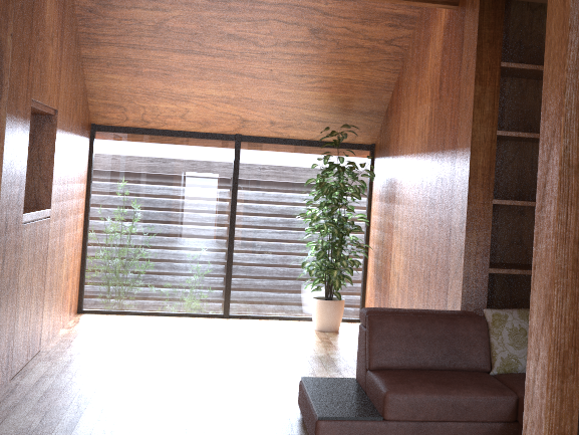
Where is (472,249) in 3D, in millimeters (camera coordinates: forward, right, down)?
(4786, 992, 177)

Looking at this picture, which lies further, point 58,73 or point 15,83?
point 58,73

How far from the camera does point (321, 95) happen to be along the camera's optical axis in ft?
23.4

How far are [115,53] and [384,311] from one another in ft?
10.8

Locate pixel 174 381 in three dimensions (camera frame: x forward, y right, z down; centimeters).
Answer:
(530, -65, 94)

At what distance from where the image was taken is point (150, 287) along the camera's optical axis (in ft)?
25.1

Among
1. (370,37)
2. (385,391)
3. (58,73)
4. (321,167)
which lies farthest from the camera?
(321,167)

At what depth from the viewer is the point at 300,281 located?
25.5 ft

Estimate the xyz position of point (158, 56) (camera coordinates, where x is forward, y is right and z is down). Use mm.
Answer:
(6742, -976, -1202)

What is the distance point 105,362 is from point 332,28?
275 cm

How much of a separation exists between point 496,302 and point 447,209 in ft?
2.08

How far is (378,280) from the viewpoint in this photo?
23.6ft

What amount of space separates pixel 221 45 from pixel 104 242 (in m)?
2.05

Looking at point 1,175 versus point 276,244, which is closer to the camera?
point 1,175

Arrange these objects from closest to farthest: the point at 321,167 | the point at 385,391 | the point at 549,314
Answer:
the point at 549,314, the point at 385,391, the point at 321,167

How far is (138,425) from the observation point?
172 inches

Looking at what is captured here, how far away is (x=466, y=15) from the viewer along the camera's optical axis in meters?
4.98

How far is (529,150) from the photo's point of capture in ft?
17.1

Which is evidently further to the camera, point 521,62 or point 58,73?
point 58,73

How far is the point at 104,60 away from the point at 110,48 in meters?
0.16

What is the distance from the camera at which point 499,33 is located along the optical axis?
4745mm

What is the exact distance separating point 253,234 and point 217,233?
0.30 metres

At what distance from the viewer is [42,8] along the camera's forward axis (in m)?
5.20
